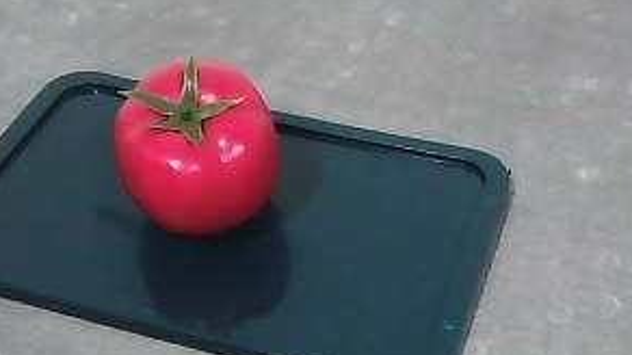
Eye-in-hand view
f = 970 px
At which pixel can you see the tomato, and how far away, in centimetres? It may not be in the frame, in which case answer null.
(198, 146), 43.4 cm
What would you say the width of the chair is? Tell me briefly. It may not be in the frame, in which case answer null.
null
